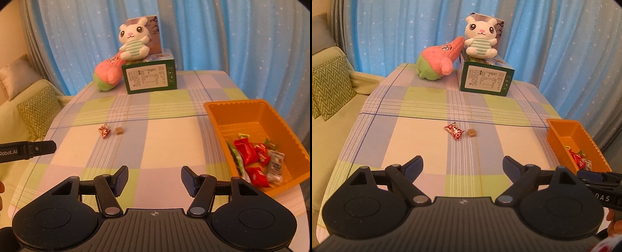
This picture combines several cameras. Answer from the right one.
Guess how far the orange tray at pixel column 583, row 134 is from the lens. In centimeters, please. Roughly 42.1cm from the viewpoint.
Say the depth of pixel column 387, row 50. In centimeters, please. Its depth is about 90.9cm.
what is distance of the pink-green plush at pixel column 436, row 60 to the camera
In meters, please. About 0.532m from the camera.
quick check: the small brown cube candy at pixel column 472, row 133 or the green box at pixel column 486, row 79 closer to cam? It's the small brown cube candy.
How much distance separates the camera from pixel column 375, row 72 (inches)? It's about 41.6in away.
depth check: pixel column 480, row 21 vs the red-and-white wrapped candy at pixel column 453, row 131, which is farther That would be pixel column 480, row 21.
